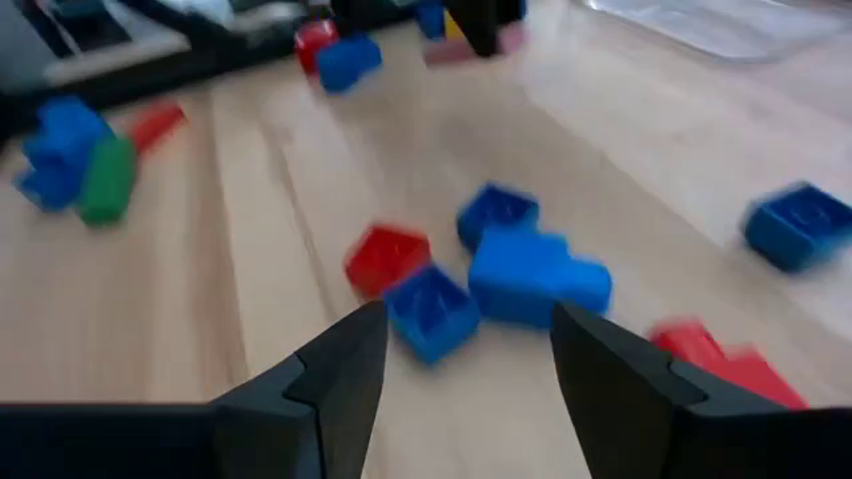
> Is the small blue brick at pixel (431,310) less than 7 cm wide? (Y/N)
Y
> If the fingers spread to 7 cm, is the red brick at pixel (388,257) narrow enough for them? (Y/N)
Y
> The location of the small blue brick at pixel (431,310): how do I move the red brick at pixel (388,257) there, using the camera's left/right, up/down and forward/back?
right: 2.1 cm, then down: 2.2 cm, then back: 2.4 cm
